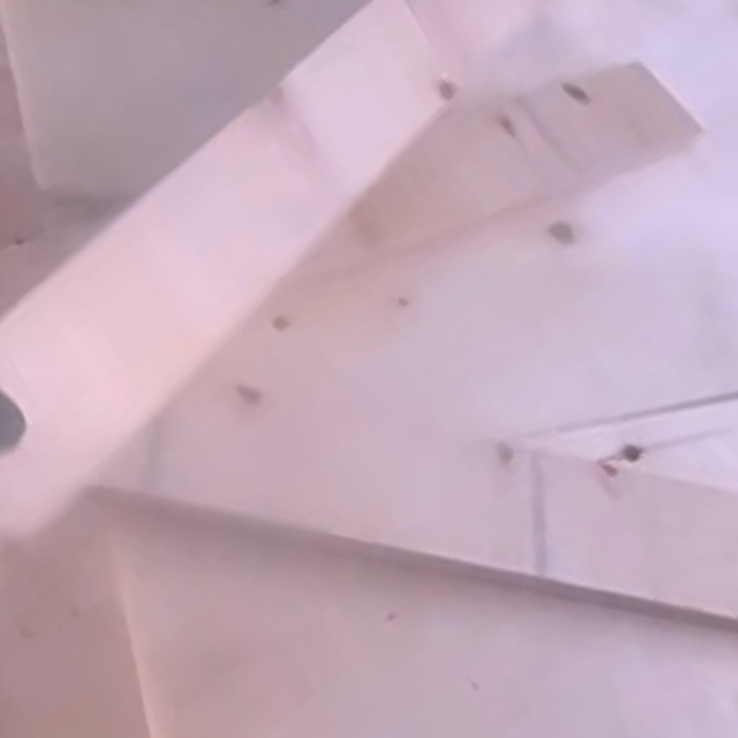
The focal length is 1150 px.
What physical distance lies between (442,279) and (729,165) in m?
0.327

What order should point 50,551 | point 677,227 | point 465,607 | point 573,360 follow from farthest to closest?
point 677,227, point 573,360, point 465,607, point 50,551

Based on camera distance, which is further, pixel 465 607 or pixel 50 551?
pixel 465 607

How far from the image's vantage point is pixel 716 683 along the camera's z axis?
0.780 metres

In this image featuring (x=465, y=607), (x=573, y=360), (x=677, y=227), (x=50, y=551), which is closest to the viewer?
(x=50, y=551)

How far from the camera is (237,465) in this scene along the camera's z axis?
0.744 m

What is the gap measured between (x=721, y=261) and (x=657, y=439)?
19.5 cm

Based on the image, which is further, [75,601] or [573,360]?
[573,360]

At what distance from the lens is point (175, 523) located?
72.0 cm

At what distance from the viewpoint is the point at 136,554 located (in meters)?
0.707

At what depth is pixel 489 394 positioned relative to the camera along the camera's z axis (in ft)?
2.796

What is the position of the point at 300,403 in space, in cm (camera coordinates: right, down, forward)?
(-4.7, 2.3, 78.4)

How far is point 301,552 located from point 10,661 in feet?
0.621

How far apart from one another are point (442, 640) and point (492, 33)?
45.4 centimetres

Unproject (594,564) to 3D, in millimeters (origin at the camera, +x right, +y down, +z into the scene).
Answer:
(143, 124, 773)

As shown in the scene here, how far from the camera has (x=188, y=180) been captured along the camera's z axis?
0.640m

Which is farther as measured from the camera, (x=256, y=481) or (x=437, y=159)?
(x=437, y=159)

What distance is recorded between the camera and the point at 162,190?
0.631m

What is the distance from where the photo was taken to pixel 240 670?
0.713 m

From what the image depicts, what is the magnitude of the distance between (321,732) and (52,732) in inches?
6.27

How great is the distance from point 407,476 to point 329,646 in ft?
0.401

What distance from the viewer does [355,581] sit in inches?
29.37

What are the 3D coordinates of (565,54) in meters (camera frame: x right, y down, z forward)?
(0.182, -0.293, 1.076)
